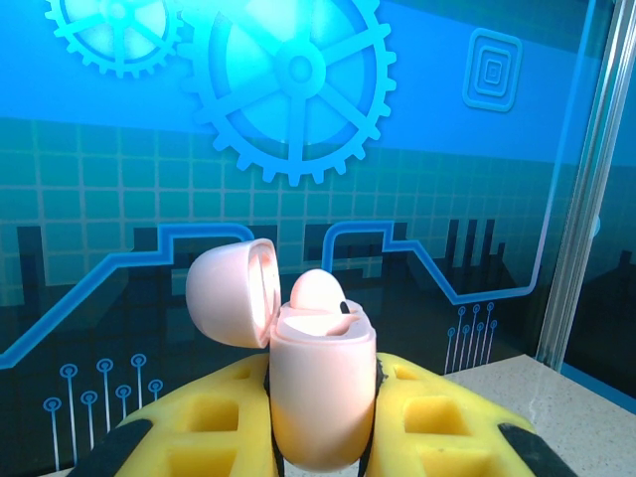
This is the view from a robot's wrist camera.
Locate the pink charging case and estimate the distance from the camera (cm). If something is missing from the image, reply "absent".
(323, 393), 7 cm
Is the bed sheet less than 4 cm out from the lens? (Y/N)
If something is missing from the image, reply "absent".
absent
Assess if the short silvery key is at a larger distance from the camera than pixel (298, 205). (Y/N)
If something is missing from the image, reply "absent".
absent
